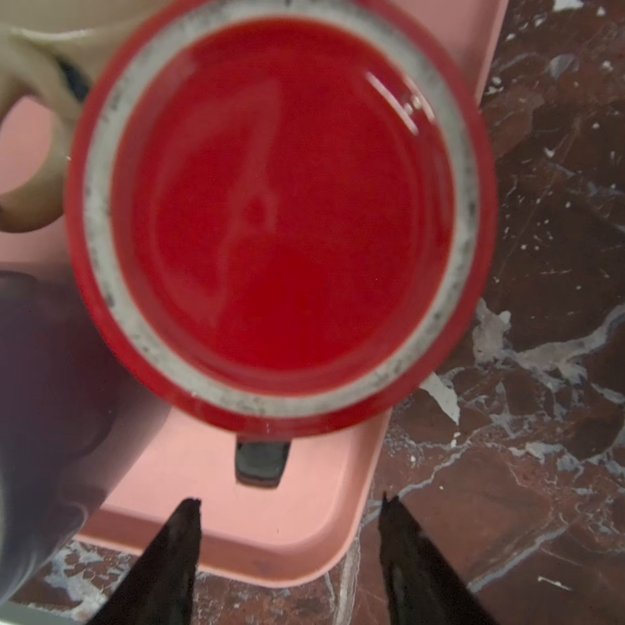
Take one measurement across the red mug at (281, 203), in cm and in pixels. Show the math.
Actual span ≈ 7.8 cm
Endpoints: (119, 360), (443, 47)
Span in the image = √((443 - 119)² + (360 - 47)²) = 450 px
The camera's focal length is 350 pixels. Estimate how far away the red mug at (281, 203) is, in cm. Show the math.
Distance from the camera = focal length · actual span / span in the image = 350 · 7.8 / 450 = 6.1 cm
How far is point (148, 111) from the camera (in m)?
0.061
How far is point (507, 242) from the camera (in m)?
0.150
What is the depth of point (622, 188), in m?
0.148
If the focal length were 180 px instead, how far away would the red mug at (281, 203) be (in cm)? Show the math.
Distance from the camera = focal length · actual span / span in the image = 180 · 7.8 / 450 = 3.1 cm
